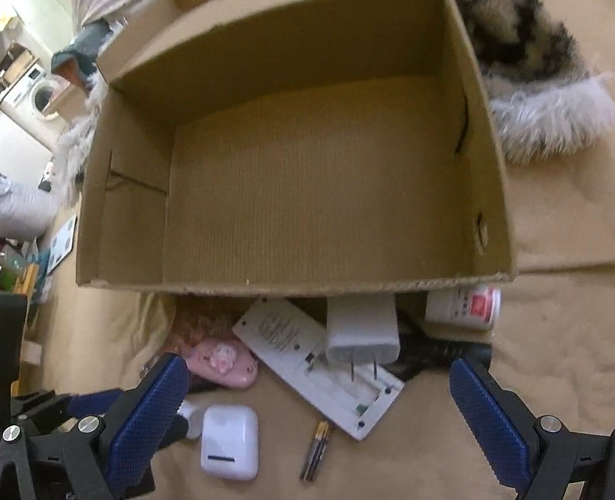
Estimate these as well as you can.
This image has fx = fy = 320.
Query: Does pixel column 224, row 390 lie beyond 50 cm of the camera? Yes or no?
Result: No
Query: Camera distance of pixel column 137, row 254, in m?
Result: 0.261 m
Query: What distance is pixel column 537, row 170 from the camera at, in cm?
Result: 21.2 cm
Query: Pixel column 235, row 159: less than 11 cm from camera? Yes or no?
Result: No
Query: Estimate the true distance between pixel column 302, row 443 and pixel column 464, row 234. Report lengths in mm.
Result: 183 mm
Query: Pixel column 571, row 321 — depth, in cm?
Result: 15.6 cm
